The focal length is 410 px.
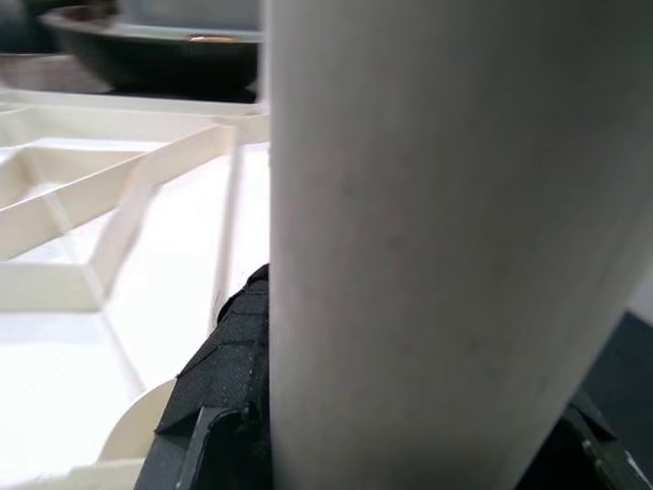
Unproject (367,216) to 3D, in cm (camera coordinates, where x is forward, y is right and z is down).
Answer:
(4.9, 0.5, -0.3)

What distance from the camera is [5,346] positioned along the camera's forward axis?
0.492ft

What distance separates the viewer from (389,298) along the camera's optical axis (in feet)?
0.171

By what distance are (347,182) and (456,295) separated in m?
0.019

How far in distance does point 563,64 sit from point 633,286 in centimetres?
3.3

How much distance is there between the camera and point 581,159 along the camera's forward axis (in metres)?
0.044

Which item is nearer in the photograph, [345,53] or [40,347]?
[345,53]

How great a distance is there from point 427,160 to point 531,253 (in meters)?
0.017

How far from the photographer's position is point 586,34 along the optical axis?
0.127ft

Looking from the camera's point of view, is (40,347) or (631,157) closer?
(631,157)

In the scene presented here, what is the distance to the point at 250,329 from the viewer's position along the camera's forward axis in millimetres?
69

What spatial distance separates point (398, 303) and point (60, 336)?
156mm

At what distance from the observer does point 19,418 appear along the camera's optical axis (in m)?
0.127

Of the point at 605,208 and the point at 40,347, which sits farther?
the point at 40,347

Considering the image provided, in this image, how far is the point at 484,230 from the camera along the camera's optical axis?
0.047 metres

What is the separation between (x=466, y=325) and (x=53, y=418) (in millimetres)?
138

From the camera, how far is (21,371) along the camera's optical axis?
0.465 feet

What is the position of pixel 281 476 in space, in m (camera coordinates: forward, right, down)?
(0.061, -0.007, 0.035)

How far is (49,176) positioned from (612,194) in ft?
0.951

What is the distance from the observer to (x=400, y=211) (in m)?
0.048

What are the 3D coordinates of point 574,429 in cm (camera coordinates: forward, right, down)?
(6.2, 3.7, 2.8)
